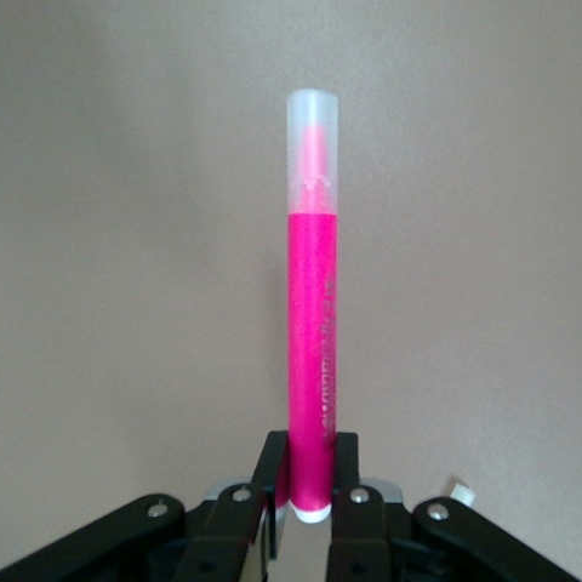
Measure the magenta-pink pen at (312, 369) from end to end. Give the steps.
Actual size ≈ 12.9 cm
Opposite edges: (312, 90), (312, 521)
Apparent size = 521 - 90 = 431 px
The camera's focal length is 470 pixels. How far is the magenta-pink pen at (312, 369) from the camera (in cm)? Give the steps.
Distance = focal length * actual size / apparent size = 470 * 12.9 / 431 = 14.1 cm
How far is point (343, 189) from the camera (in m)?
0.320
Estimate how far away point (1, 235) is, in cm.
30.5
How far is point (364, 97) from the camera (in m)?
0.317
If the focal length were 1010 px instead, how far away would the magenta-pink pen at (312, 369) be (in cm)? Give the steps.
Distance = focal length * actual size / apparent size = 1010 * 12.9 / 431 = 30.2 cm
